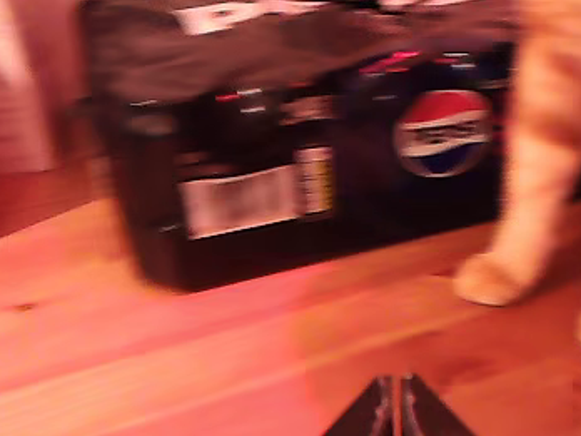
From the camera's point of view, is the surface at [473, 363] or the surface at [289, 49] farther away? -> The surface at [289, 49]
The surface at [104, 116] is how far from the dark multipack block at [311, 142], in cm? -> 11.5 centimetres
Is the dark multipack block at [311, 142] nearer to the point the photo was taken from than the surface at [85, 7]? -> Yes
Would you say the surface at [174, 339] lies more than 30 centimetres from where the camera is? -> Yes
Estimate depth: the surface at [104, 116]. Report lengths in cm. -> 43.3 centimetres
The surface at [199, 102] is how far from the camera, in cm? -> 40.6 centimetres
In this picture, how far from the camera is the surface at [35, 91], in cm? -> 56.8 centimetres
